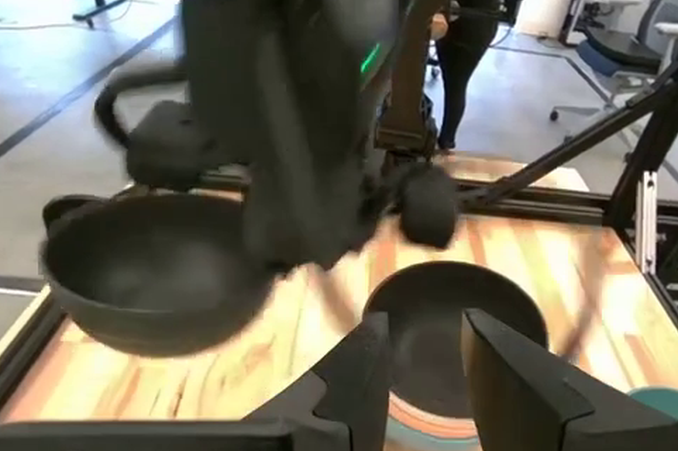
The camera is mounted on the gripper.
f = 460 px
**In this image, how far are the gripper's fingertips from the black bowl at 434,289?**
approx. 32.7 centimeters

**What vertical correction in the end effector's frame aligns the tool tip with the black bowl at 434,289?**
12.7 centimeters down

